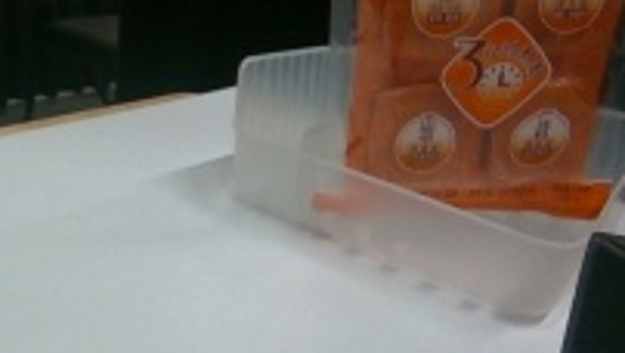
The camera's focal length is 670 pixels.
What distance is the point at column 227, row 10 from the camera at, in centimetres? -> Roughly 156.0 centimetres.
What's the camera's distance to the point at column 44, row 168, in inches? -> Estimated at 18.1 inches.
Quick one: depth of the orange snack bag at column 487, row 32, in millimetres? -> Roughly 392 millimetres.
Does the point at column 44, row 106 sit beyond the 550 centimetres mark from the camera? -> No
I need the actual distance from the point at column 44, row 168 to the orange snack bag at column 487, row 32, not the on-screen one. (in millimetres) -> The distance is about 298 millimetres.
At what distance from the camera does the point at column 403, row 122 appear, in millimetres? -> I'd estimate 402 millimetres.
